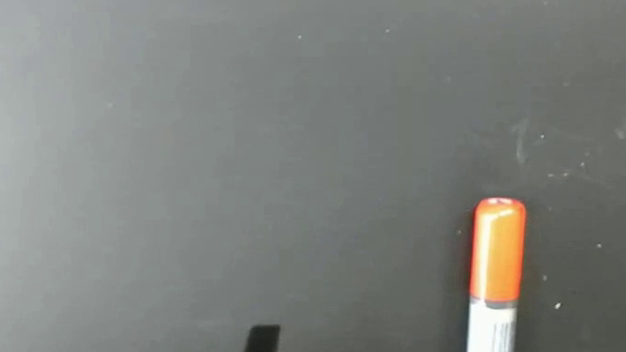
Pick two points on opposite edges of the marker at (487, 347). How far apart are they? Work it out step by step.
True size ≈ 1.7 cm
Opposite edges: (468, 346), (513, 349)
Apparent size = √((513 - 468)² + (349 - 346)²) = 45 px
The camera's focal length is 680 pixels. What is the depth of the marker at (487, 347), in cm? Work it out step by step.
Distance = focal length × true size / apparent size = 680 × 1.7 / 45 = 25.7 cm
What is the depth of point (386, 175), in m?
0.256
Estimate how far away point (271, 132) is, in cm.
25.0
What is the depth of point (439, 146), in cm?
25.4
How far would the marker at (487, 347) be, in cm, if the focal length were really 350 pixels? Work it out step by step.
Distance = focal length × true size / apparent size = 350 × 1.7 / 45 = 13.2 cm
